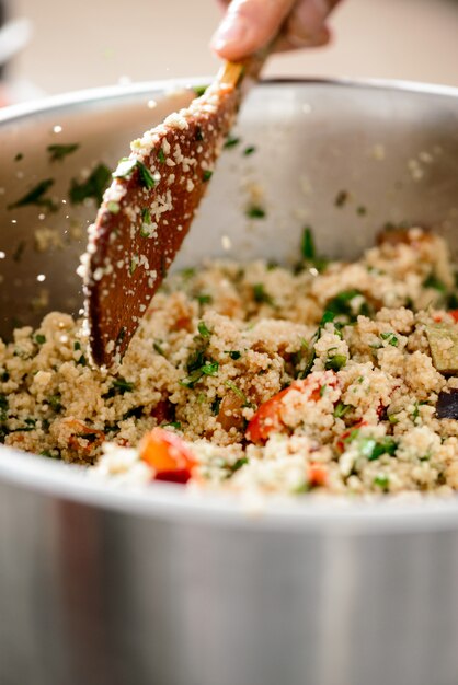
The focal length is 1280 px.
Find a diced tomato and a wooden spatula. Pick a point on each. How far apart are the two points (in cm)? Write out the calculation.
Diced tomato: at (275, 406), depth ≈ 50.2 cm
Wooden spatula: at (152, 211), depth ≈ 53.0 cm
Difference in the image plane ≈ 9.4 cm
Depth difference = 53.0 - 50.2 = 2.8 cm
Straight-line distance = sqrt(difference in the image plane^2 + depth difference^2) = sqrt(9.4^2 + 2.8^2) = 9.8 cm
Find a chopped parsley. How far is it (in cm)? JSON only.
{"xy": [37, 197], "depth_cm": 59.8}
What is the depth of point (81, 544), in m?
0.40
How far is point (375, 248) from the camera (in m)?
0.66
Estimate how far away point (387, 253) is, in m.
0.65
